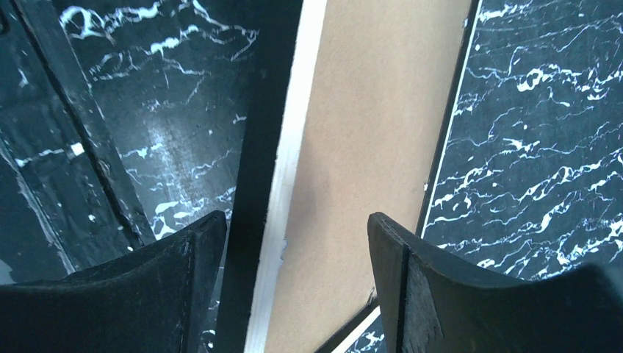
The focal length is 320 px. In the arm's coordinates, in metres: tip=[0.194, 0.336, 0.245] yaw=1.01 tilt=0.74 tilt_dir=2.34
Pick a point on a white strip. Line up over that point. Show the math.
White strip: pixel (291, 146)
Spot straight below the gripper: (291, 211)
Offset right in the image ≈ -0.006 m
Offset up in the image ≈ 0.034 m
Image right, in the arm's axes = (cos(yaw), sin(yaw)) = (cos(1.01), sin(1.01)) = (0.532, 0.847)
Image up, in the arm's axes = (-sin(yaw), cos(yaw)) = (-0.847, 0.532)
Move = offset right × image right + offset up × image up = -0.006 × (0.532, 0.847) + 0.034 × (-0.847, 0.532) = (-0.032, 0.013) m
Goal = tip + move = (0.194, 0.336) + (-0.032, 0.013) = (0.162, 0.349) m
Distance to move = √((-0.032)² + 0.013²) = 0.035 m
Lined up before moving (within 0.02 m)? 0.035 ≥ 0.02, so no
